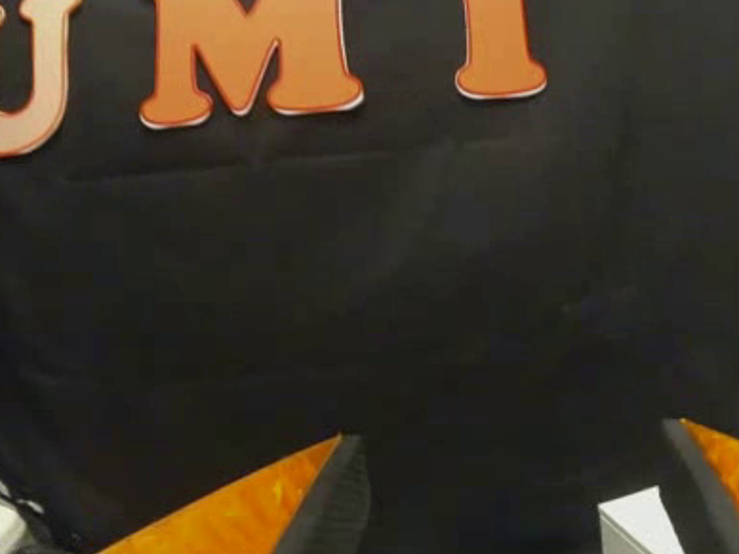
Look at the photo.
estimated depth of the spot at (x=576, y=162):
115.2 cm
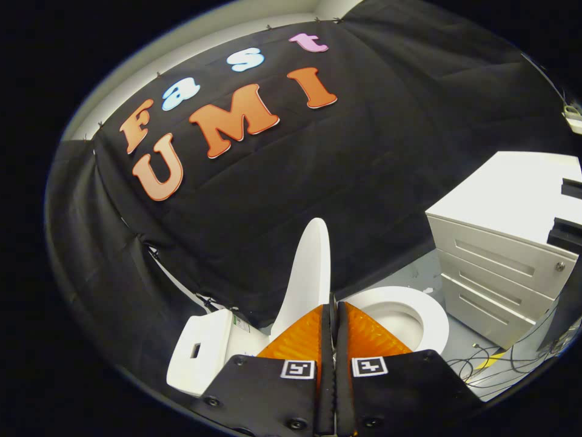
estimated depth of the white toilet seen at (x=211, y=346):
40.5 cm
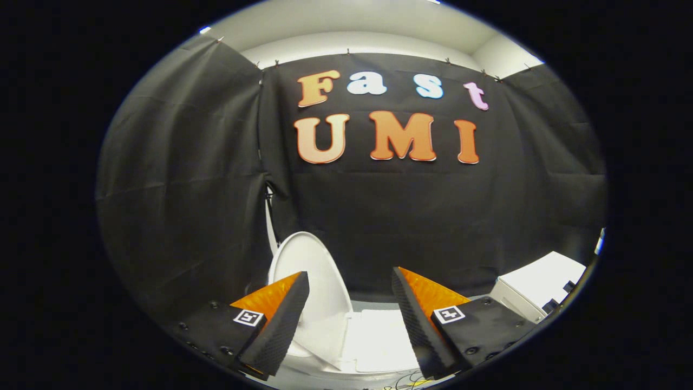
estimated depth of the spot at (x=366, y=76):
92.9 cm
